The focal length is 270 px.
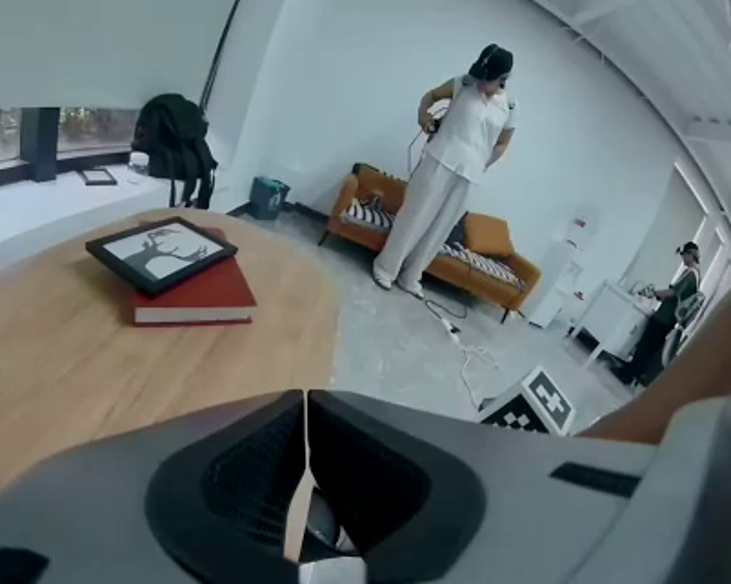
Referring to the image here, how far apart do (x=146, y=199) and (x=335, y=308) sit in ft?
2.481

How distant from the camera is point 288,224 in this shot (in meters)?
2.017

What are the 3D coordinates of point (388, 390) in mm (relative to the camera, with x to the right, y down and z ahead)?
(100, 404, 1131)

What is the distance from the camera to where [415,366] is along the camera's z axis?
134.2 centimetres

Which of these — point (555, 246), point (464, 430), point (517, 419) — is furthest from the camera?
point (555, 246)

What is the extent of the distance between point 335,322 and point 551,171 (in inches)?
114.43

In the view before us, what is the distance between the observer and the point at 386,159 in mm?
2234

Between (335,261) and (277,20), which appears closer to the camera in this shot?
(277,20)

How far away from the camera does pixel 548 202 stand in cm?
252.1

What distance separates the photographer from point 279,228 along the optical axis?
187.8 centimetres

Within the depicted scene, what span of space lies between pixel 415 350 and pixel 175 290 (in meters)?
1.285

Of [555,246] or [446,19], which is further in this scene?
[555,246]

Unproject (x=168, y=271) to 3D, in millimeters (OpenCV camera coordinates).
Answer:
(-268, -23, 313)

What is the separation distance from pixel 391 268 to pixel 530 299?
1.612 meters

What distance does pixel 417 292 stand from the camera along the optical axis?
6.417ft

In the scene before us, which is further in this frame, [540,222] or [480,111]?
[540,222]

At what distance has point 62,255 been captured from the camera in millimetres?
262

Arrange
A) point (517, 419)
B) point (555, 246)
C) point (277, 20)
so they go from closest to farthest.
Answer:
point (517, 419), point (277, 20), point (555, 246)

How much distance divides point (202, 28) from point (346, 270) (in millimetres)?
1577

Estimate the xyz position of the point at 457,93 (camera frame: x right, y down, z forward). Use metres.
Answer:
(0.567, -1.084, 1.322)

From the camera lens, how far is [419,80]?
1923 millimetres

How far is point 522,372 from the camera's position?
1.803 m

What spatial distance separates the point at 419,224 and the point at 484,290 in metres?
0.833
